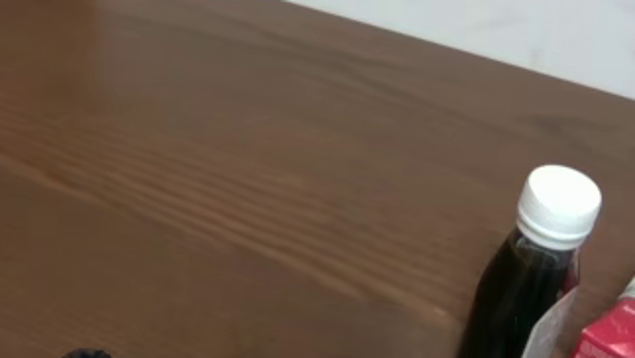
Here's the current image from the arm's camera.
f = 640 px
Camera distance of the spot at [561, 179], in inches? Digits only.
9.4
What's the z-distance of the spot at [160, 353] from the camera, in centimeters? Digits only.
30.3
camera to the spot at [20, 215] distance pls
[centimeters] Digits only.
37.1
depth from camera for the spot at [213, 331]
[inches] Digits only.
12.4
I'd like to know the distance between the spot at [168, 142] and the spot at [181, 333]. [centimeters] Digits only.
16.3
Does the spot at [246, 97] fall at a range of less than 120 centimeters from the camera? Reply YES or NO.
YES.
